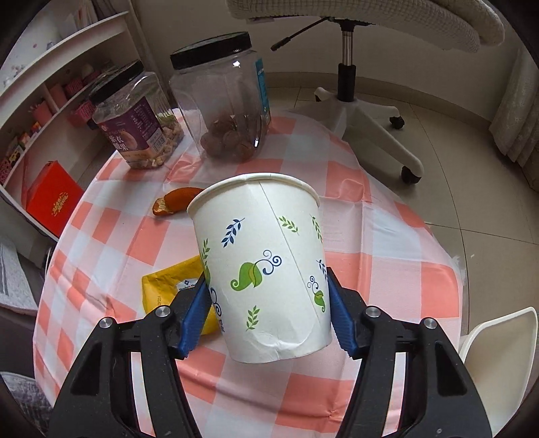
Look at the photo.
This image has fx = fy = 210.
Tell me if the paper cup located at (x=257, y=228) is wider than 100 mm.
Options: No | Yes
No
